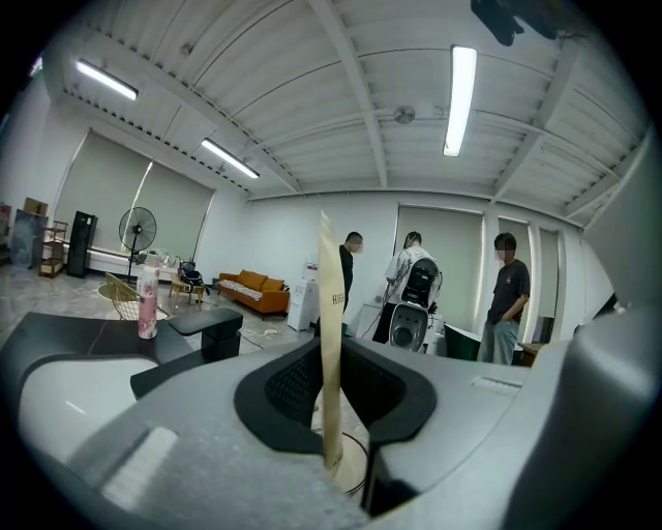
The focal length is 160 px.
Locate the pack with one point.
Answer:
(330, 290)

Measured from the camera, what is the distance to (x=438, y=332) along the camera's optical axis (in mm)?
2087

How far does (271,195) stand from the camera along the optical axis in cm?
385.2

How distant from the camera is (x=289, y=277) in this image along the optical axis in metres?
3.345

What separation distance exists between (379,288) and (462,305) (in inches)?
60.21

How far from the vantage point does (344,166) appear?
8.373 feet

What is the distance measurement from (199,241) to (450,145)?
17.291 feet

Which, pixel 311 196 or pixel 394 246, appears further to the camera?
pixel 311 196

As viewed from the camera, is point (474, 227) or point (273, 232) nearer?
point (474, 227)

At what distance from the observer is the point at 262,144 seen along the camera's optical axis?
2031 millimetres

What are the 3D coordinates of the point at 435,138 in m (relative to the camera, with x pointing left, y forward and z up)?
(-1.350, 1.459, 1.599)

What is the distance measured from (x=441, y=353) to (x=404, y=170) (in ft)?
9.826

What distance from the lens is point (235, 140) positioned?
1.837 meters

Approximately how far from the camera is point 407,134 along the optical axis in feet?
5.129

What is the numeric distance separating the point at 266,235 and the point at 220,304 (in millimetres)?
1995

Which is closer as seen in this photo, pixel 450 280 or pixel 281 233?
pixel 450 280

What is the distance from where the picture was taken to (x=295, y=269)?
3323 millimetres

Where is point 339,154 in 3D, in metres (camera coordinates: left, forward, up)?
(-0.151, 2.285, 1.786)
